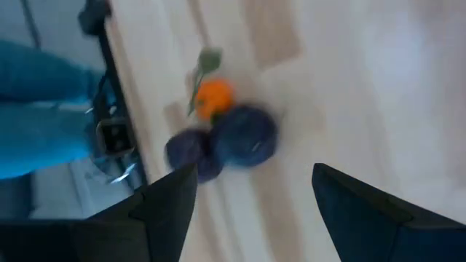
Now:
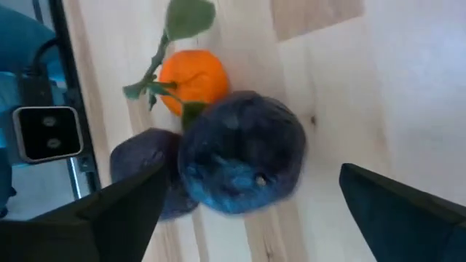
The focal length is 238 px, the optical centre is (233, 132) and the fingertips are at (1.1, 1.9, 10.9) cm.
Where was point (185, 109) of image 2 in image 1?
[211, 114]
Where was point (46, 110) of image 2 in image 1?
[113, 125]
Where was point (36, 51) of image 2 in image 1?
[98, 85]
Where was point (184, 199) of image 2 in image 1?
[212, 168]
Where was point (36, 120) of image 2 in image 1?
[109, 131]
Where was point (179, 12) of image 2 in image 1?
[204, 63]
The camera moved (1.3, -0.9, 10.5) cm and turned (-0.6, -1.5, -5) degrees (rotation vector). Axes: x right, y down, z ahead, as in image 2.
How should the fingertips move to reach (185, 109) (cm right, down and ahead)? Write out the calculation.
Match in image 1: (211, 114)
Lens distortion: small
With the camera's turn undone = (211, 114) rotated by (0.6, 1.5, 5) degrees = (219, 110)
Shift in x = 219 − 185 = 34 px
Pixels from centre = 219 − 233 = -14 px
Depth = (focal length × move right − pixels from centre × move ahead) / shift = (238 × 1.3 − (-14) × 10.5) / 34 = (309.4 − (-147)) / 34 = 456.4 / 34 = 13.4 cm
Right of the camera = (x − centre x) × depth / focal length = (185 − 233) × 13.4 / 238 = -2.7 cm
Down from the camera = (y − centre y) × depth / focal length = (109 − 132) × 13.4 / 238 = -1.3 cm
From the fingertips = (right, down, depth) − fingertips = (-2.7, -1.3, 13.4) − (1.1, 1.9, 10.9) = (-3.8, -3.2, 2.5) cm
Between the fingers? no
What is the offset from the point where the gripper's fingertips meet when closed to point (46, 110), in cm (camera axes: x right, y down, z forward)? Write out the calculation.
Match in image 1: (113, 125)
Lens distortion: small
With the camera's turn undone = (113, 125) rotated by (0.6, 1.5, 5) degrees = (122, 113)
Shift in x = 122 − 46 = 76 px
Pixels from centre = 122 − 233 = -111 px
Depth = (focal length × move right − pixels from centre × move ahead) / shift = (238 × 1.3 − (-111) × 10.5) / 76 = (309.4 − (-1165.5)) / 76 = 1474.9 / 76 = 19.4 cm
Right of the camera ≈ -15.5 cm
Down from the camera ≈ -1.8 cm
From the fingertips = (right, down, depth) − fingertips = (-15.5, -1.8, 19.4) − (1.1, 1.9, 10.9) = (-16.6, -3.7, 8.5) cm
Between the fingers? no
